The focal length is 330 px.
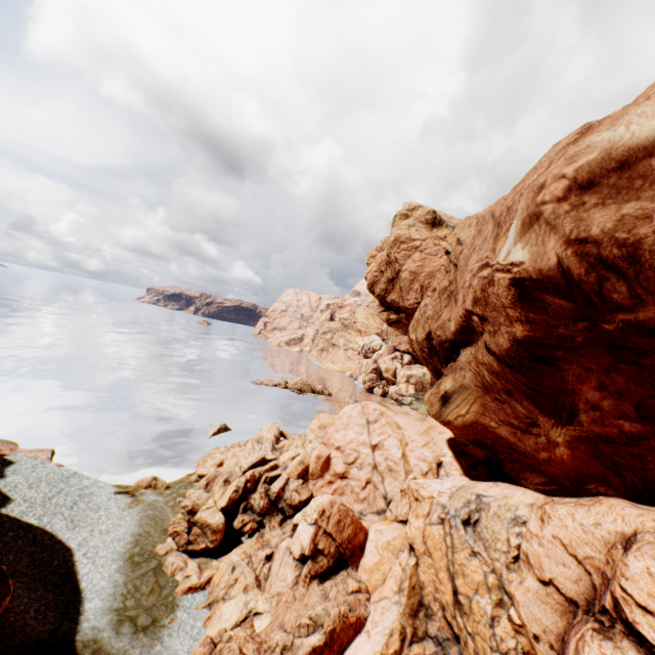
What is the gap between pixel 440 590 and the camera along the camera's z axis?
15.0m

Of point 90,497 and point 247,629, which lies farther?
point 90,497

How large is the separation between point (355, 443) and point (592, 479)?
14025 mm

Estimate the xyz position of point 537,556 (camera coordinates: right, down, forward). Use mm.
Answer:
(7872, 8561, 12258)

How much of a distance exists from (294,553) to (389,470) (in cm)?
789

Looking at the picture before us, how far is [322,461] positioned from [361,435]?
3417 millimetres

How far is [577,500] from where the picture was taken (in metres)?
12.9

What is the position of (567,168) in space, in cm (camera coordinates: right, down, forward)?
(749, -497, 1022)

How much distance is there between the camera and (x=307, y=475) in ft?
79.8

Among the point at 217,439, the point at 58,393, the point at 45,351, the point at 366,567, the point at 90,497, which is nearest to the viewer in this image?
the point at 366,567

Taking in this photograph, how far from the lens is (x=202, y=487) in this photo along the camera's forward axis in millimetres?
25859

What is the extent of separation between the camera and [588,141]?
10.0 meters

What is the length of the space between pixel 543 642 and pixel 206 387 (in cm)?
5484

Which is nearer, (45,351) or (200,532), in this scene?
(200,532)

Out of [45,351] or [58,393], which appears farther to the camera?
[45,351]

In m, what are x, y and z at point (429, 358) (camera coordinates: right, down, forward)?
(6.44, 1.97, 20.70)

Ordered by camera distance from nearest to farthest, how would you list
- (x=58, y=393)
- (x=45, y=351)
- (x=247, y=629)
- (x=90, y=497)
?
(x=247, y=629), (x=90, y=497), (x=58, y=393), (x=45, y=351)

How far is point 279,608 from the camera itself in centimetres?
1617

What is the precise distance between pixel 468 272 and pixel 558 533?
10.5 metres

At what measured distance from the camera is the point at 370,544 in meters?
18.8

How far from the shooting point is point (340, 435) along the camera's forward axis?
24.4m

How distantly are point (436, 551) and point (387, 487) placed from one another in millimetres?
6562

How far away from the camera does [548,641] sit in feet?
36.9
